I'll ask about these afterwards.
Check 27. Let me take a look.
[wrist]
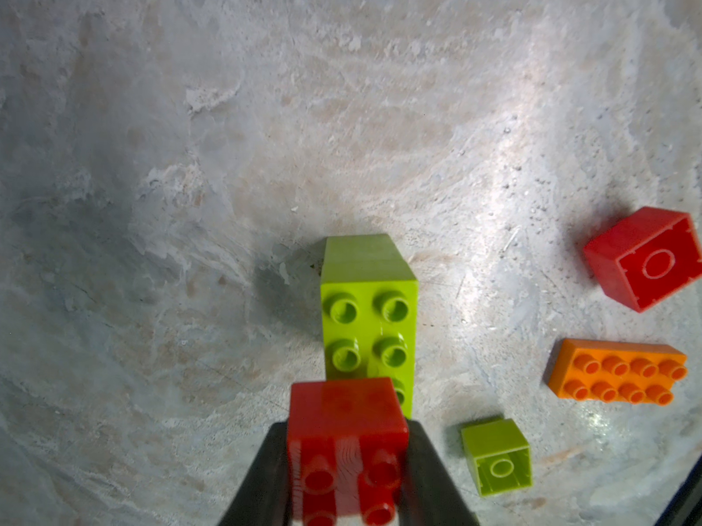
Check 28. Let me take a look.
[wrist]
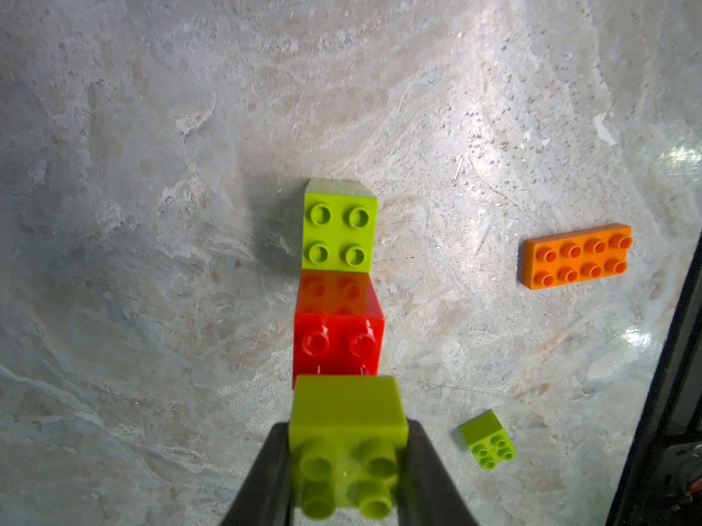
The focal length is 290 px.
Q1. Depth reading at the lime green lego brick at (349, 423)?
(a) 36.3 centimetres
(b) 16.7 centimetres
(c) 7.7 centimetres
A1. c

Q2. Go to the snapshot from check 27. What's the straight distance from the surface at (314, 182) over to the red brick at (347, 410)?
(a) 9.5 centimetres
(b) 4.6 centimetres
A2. a

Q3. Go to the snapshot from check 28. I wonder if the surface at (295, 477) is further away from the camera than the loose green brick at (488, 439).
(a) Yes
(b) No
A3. b

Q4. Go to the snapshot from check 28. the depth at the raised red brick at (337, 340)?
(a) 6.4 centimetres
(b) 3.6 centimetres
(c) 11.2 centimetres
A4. c

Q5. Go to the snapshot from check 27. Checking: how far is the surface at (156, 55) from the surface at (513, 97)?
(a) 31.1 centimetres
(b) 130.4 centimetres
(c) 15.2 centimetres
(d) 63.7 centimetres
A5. c

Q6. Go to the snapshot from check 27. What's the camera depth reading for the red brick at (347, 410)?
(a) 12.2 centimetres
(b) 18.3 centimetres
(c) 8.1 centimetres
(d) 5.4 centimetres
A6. c

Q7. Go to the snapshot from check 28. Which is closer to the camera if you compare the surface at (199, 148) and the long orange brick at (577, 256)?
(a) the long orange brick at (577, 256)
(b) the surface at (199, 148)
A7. b

